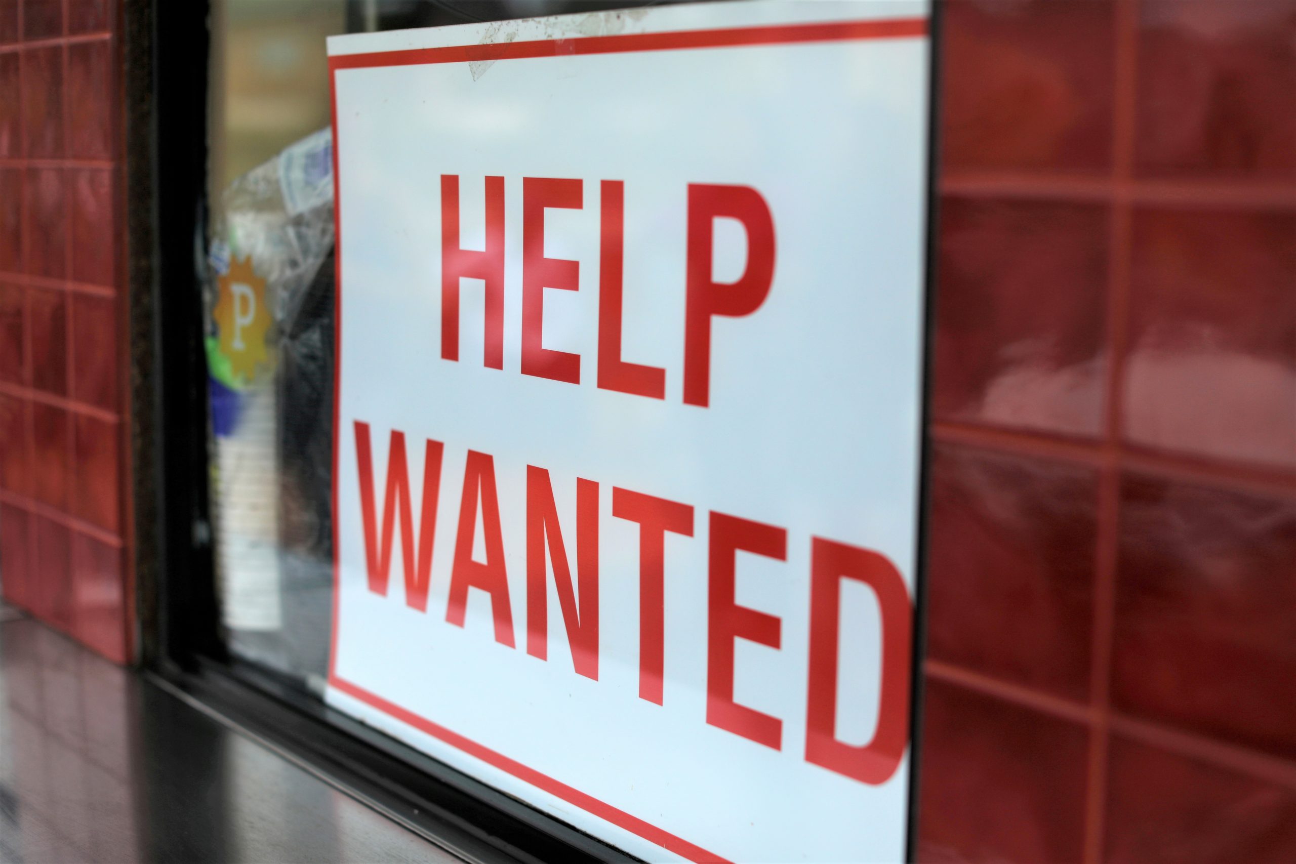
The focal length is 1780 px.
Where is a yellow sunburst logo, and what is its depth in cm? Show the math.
Location: (243, 318)
Opposite edges: (237, 259), (246, 380)
Span in pixels = √((246 − 237)² + (380 − 259)²) = 121 px
Real span ≈ 8.1 cm
Depth = focal length × real span ÷ span in pixels = 1780 × 8.1 ÷ 121 = 119.2 cm
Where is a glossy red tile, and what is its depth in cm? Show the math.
Location: (1012, 569)
Opposite edges: (994, 455), (1033, 688)
Span in pixels = √((1033 − 994)² + (688 − 455)²) = 236 px
Real span ≈ 10.2 cm
Depth = focal length × real span ÷ span in pixels = 1780 × 10.2 ÷ 236 = 76.9 cm
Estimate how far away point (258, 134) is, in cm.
116.9
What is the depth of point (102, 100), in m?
1.221
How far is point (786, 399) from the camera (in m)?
0.863
